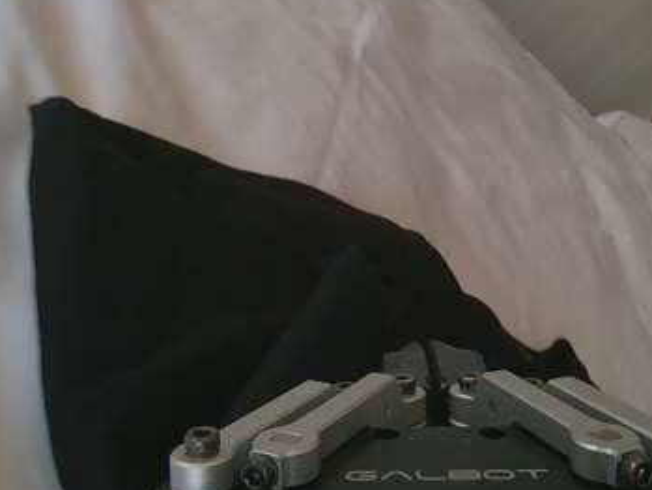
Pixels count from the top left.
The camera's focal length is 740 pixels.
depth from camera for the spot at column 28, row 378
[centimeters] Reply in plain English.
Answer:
Close to 21.6 cm.
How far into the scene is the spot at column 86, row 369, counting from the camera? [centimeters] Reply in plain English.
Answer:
About 22.3 cm.
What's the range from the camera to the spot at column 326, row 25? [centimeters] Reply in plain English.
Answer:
Around 61.0 cm.
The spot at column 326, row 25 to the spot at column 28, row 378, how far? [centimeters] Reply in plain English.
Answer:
~46.0 cm
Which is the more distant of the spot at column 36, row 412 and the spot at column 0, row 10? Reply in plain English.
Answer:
The spot at column 0, row 10 lies farther out.
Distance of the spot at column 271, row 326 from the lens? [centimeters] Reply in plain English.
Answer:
27.4 cm, roughly.
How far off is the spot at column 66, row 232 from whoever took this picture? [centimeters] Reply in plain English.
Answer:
Somewhere near 25.1 cm.
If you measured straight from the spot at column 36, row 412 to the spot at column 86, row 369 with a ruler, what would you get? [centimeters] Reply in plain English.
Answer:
Just about 1.8 cm.
